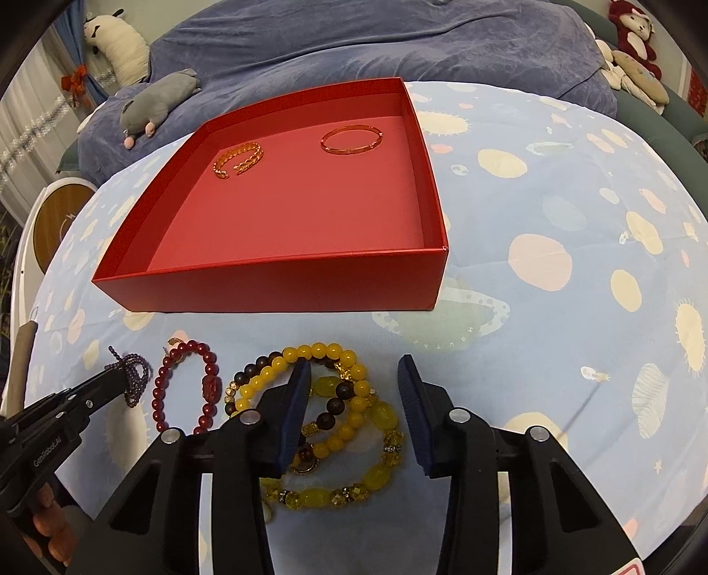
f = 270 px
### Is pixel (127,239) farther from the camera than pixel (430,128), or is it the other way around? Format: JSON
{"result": "pixel (430,128)"}

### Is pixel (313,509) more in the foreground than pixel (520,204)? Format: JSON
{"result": true}

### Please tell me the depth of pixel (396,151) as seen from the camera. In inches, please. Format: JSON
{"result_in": 8.4}

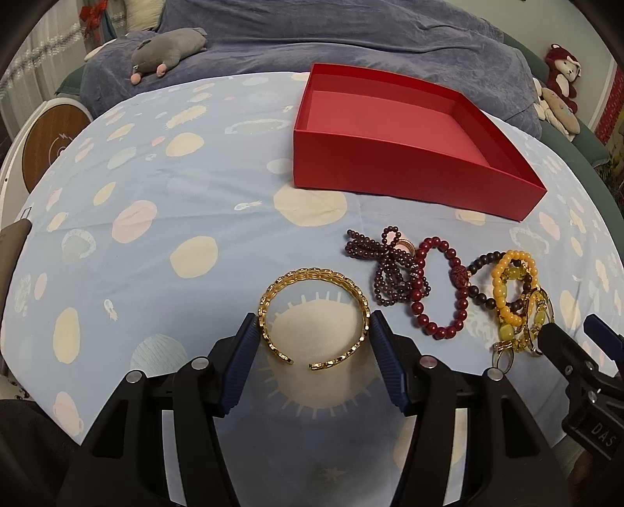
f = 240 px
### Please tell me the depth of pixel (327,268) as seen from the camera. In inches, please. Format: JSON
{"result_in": 5.7}

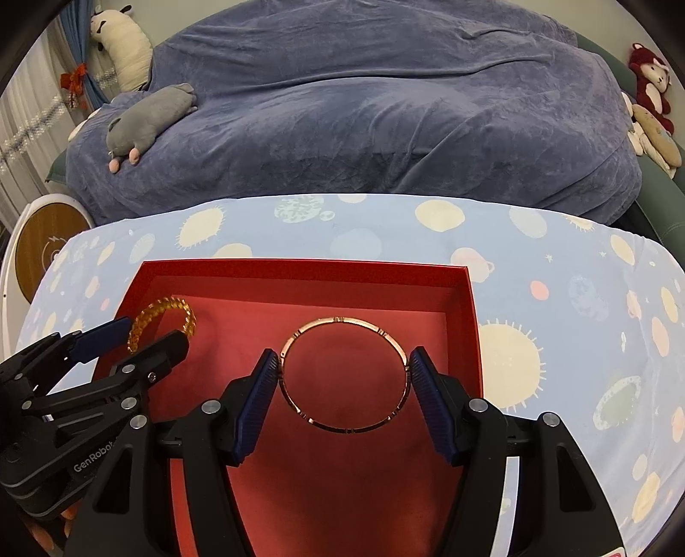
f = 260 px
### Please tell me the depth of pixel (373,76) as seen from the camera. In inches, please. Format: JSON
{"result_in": 27.6}

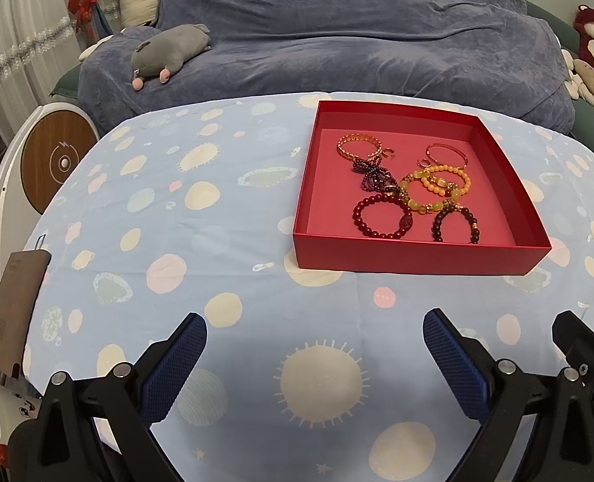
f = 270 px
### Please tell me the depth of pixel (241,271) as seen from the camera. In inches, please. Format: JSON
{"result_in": 9.5}

